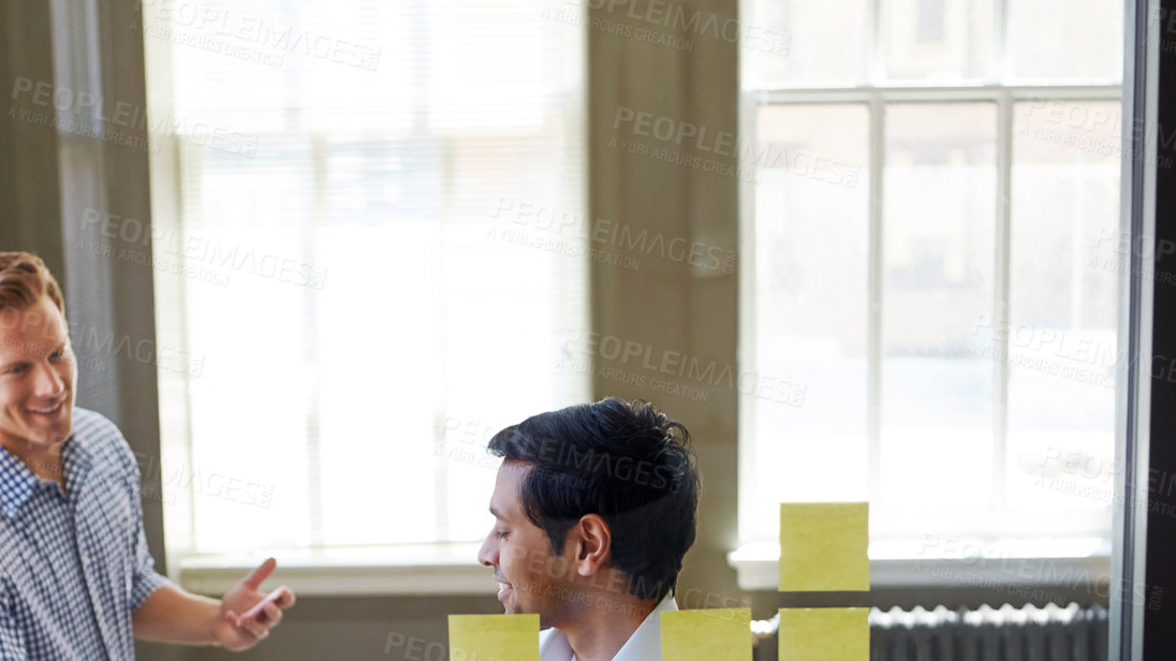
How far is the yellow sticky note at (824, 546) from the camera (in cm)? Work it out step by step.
Edge pixels: (779, 542), (868, 542)
Real size ≈ 9.5 cm
Size in the image = 868 - 779 = 89 px
Focal length ≈ 1330 px
Depth = focal length × real size / size in the image = 1330 × 9.5 / 89 = 142.0 cm
